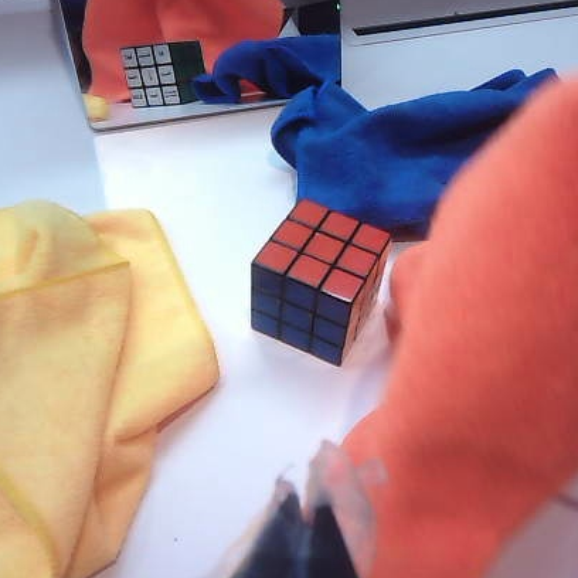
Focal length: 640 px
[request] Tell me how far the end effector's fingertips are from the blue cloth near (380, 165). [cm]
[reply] Approximately 35 cm.
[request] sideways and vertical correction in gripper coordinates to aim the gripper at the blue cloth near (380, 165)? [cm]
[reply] Move the gripper 2 cm right and 7 cm down.
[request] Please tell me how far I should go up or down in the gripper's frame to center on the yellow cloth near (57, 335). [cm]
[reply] It's 10 cm down in the gripper's frame.
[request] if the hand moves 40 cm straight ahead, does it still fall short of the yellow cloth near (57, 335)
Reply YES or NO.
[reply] NO.
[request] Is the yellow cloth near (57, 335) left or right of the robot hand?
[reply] I'm going with left.
